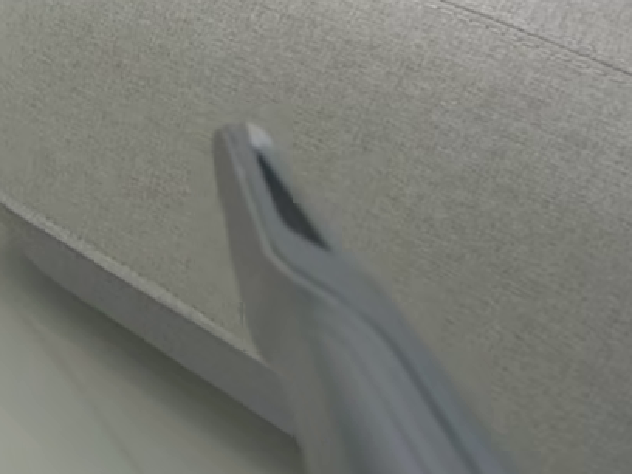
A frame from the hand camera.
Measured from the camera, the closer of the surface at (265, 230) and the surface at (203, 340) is the surface at (265, 230).
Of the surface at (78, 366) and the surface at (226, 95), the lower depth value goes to the surface at (226, 95).
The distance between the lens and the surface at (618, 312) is 35.8 cm.
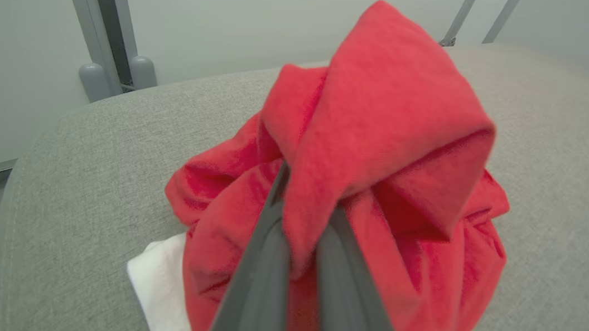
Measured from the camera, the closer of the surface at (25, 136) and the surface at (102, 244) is the surface at (102, 244).
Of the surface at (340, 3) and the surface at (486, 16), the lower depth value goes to the surface at (340, 3).
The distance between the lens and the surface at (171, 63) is 52.5 cm.
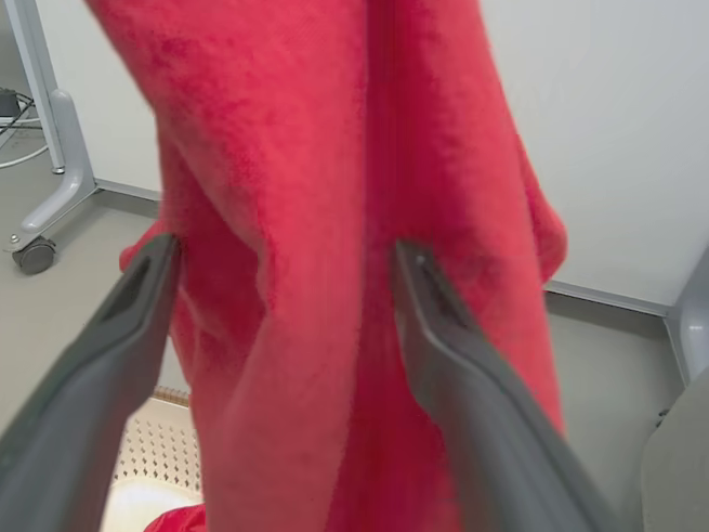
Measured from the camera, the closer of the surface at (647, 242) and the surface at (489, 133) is the surface at (489, 133).
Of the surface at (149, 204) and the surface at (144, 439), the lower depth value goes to the surface at (144, 439).
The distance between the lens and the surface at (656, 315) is 76.7 cm.
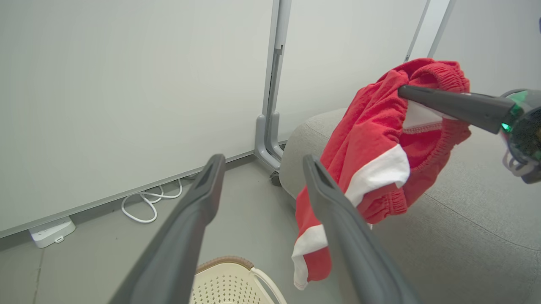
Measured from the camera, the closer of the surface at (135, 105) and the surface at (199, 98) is the surface at (135, 105).
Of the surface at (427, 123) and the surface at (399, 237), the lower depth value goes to the surface at (427, 123).
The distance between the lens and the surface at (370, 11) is 92.1 cm.
